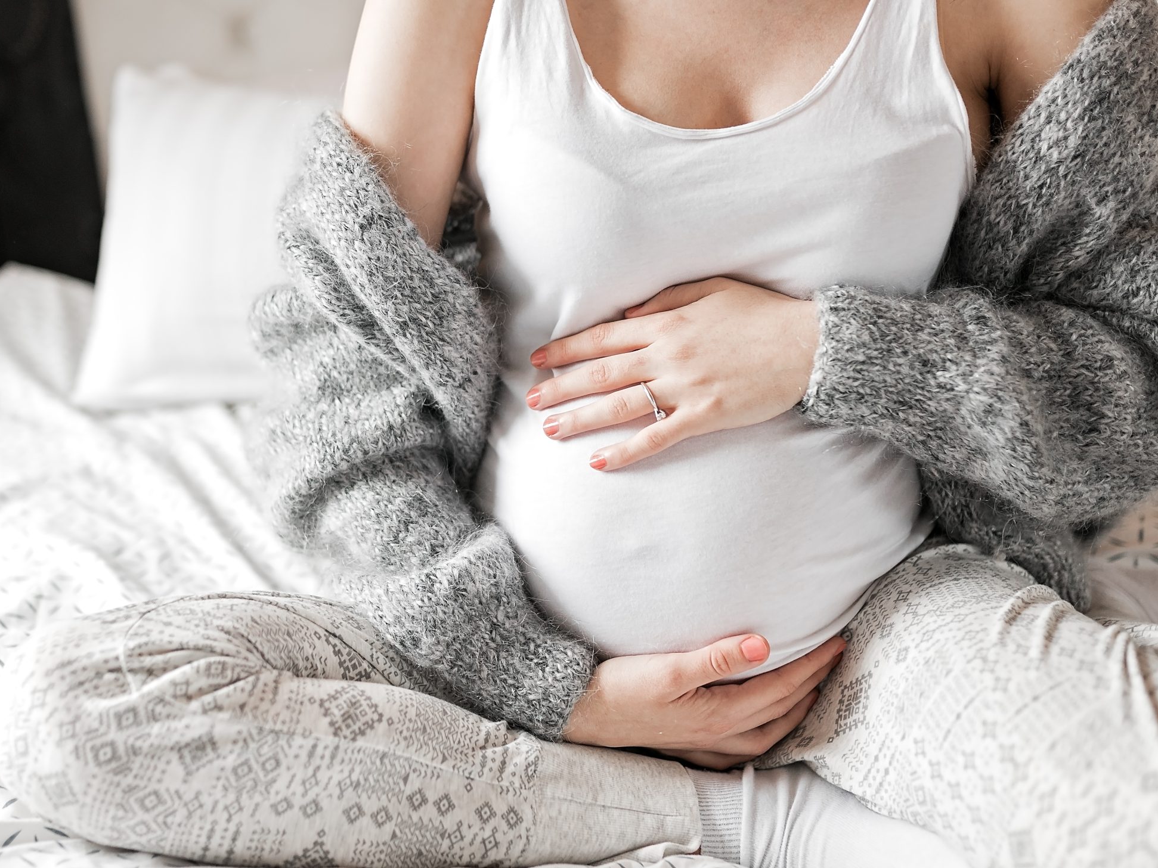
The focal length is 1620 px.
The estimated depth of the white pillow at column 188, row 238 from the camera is 67 inches.
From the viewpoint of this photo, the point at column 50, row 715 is 37 inches away.
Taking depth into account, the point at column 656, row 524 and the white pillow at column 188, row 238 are 32 inches apart.
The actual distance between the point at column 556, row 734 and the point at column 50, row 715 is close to 13 inches.
